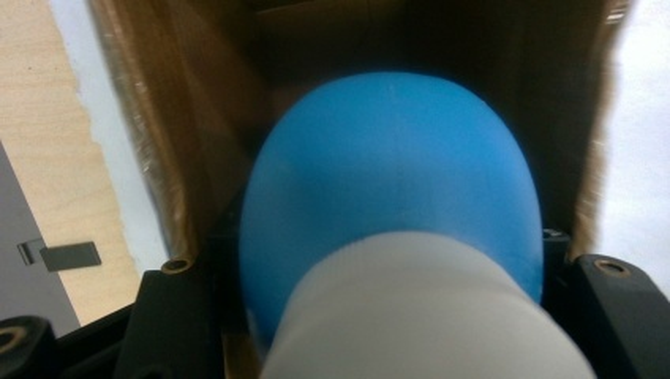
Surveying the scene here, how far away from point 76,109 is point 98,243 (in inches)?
4.16

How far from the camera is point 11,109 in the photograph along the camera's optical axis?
244mm

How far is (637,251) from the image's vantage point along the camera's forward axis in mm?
262

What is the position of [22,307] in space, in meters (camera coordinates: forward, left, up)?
(0.306, 0.280, -0.105)

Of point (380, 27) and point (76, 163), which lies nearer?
point (380, 27)

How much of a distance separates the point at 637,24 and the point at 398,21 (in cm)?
15.1

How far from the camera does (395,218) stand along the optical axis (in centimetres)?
7.4

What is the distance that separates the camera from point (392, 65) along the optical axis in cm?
22.1

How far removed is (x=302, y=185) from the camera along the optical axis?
0.08 m

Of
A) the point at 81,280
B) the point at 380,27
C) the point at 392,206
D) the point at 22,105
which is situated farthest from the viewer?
the point at 81,280

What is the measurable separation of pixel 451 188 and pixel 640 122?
0.25 metres

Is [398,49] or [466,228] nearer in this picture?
[466,228]

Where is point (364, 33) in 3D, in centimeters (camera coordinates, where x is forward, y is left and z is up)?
(21.5, -1.8, 9.8)

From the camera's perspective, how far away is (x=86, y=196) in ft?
0.86

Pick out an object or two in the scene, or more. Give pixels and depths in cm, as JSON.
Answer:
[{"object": "blue bottle", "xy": [391, 182], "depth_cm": 7.5}]

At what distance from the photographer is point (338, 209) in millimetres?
76

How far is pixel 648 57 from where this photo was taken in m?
0.22

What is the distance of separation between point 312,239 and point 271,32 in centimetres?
17.8
